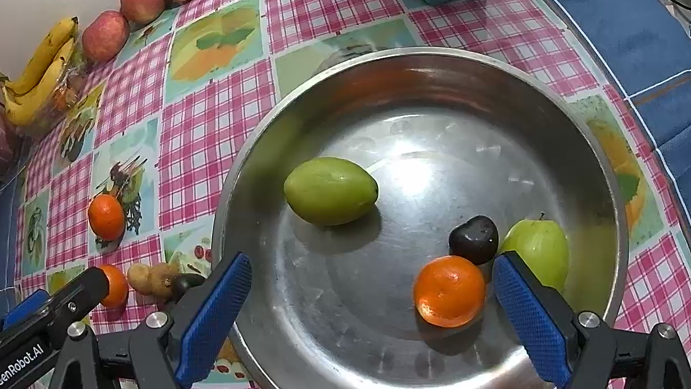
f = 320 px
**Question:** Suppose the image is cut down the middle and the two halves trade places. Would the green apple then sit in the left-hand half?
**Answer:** Yes

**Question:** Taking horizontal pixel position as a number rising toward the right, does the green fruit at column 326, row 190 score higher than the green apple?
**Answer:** No

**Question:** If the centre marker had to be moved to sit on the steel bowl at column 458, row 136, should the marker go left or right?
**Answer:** Right

